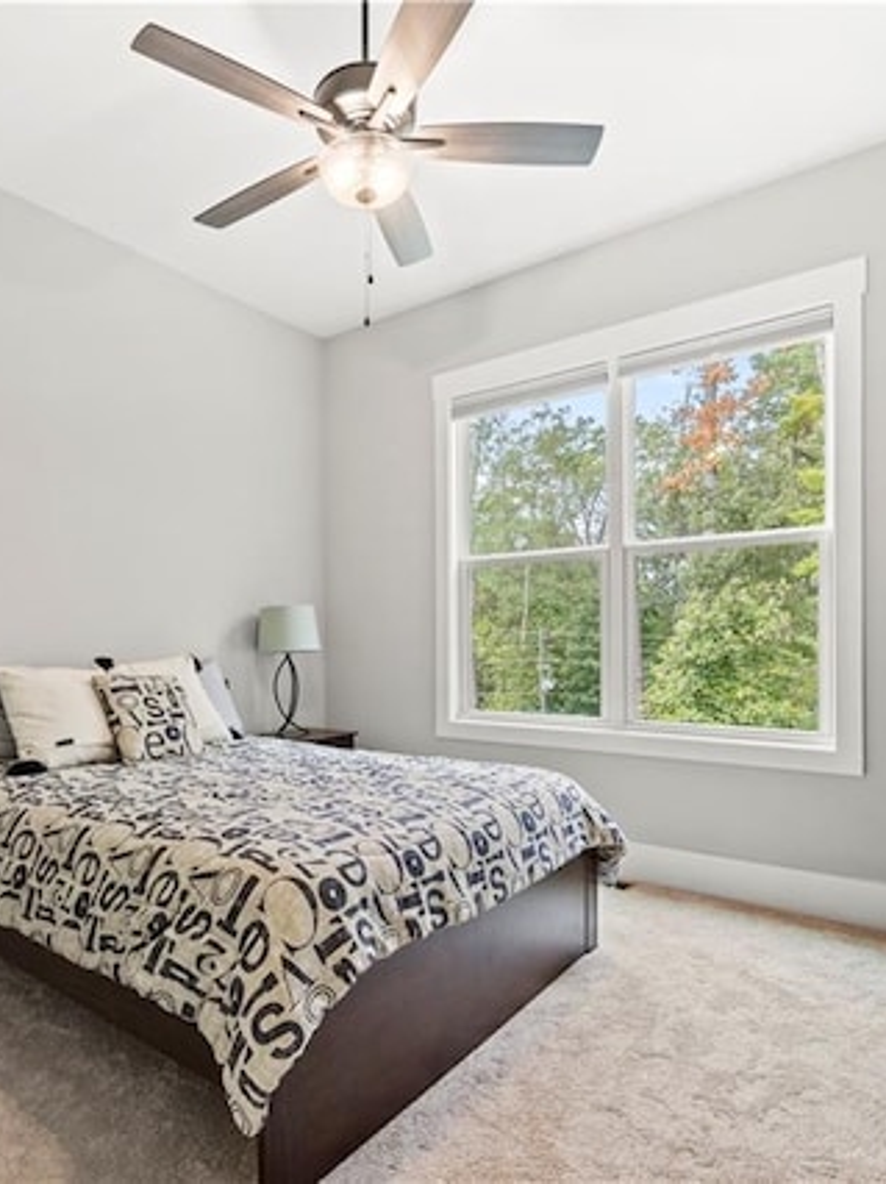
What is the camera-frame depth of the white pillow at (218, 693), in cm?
356.3
